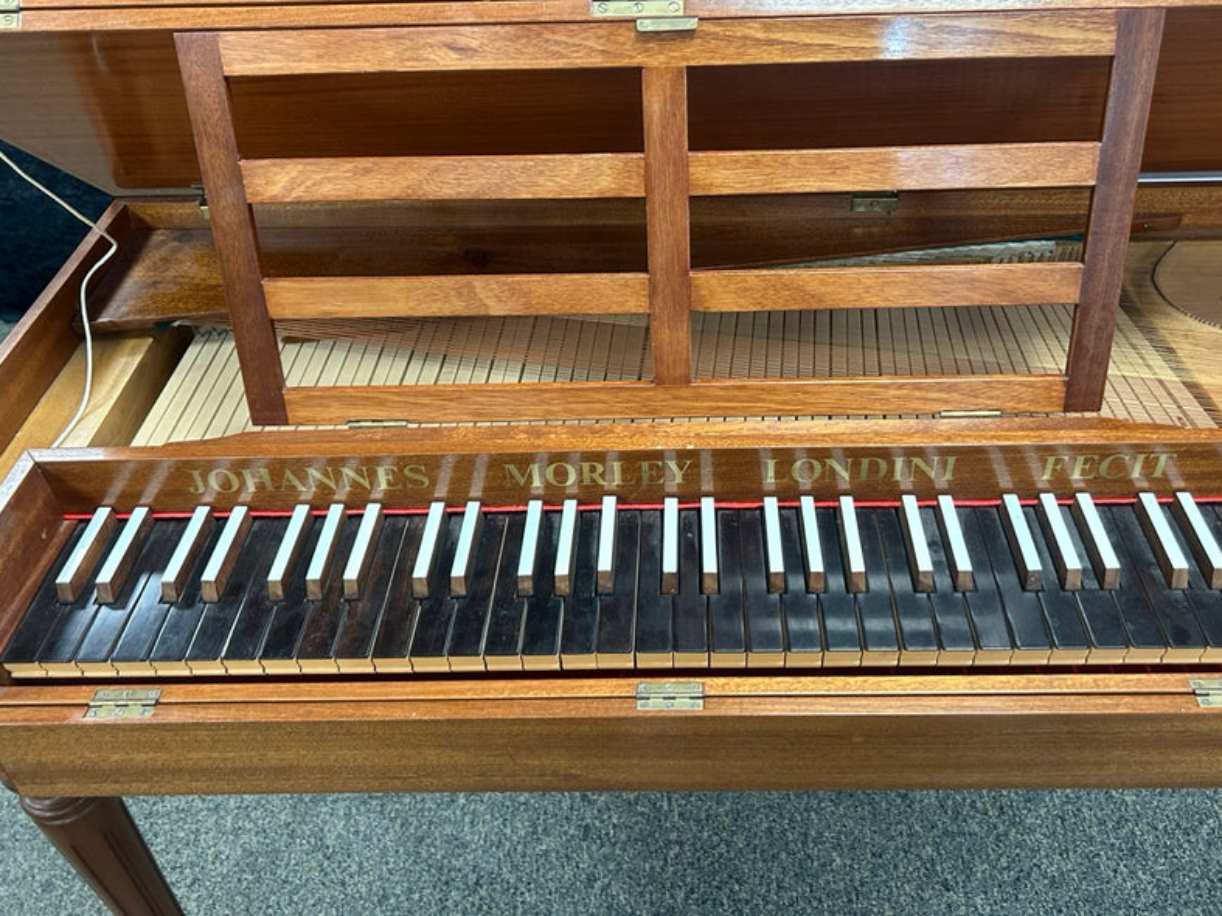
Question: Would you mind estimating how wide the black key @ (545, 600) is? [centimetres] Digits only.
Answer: 2.2

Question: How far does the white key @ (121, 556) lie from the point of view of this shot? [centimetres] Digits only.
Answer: 98.5

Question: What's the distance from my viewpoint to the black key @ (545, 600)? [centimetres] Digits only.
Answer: 97.1

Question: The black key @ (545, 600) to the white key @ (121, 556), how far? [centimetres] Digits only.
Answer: 28.5

